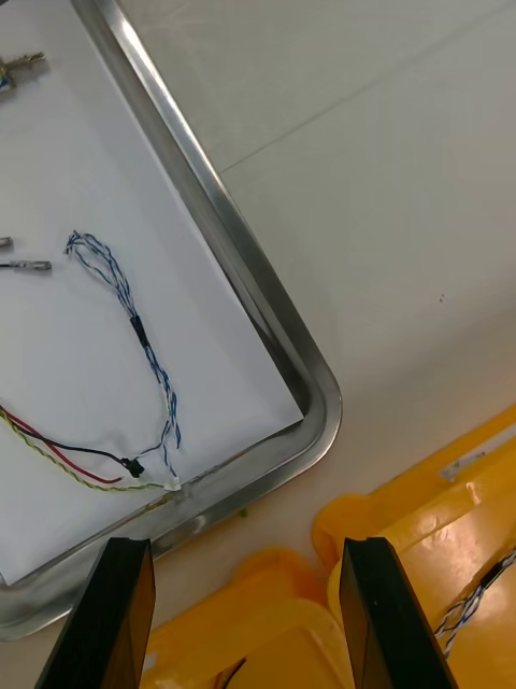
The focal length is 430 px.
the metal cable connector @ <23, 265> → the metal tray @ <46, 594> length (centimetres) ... 19.4
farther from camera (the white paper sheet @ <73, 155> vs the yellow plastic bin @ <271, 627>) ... white paper sheet
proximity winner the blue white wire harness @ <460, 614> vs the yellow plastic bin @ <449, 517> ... yellow plastic bin
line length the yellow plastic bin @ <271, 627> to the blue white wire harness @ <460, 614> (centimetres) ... 15.9
